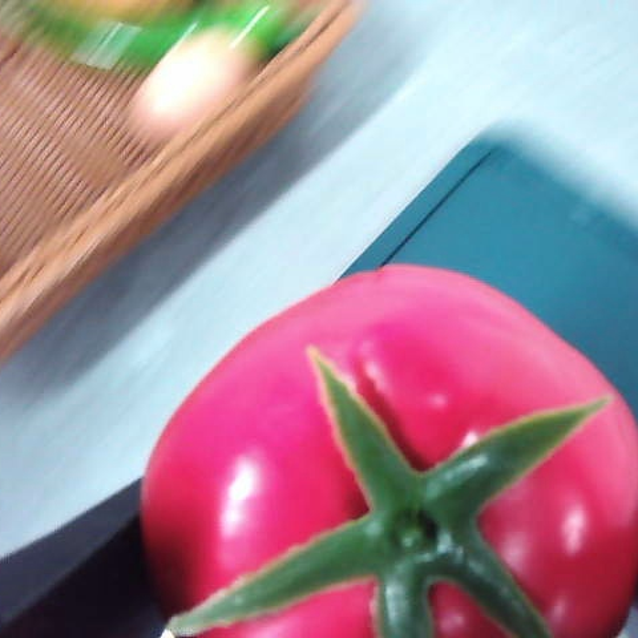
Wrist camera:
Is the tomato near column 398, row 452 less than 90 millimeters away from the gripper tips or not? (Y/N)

Y

